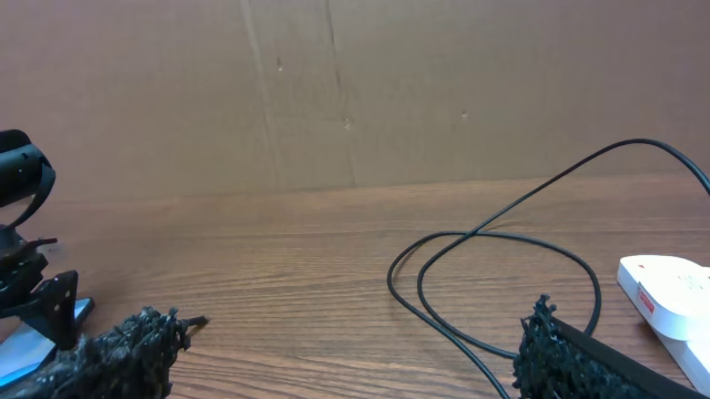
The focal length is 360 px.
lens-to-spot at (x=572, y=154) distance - 21.5 in.
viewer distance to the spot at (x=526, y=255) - 15.8 in.
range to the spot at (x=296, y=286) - 16.5 in.
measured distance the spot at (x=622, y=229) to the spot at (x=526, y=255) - 4.8 in.
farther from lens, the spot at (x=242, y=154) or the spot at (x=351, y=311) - The spot at (x=242, y=154).
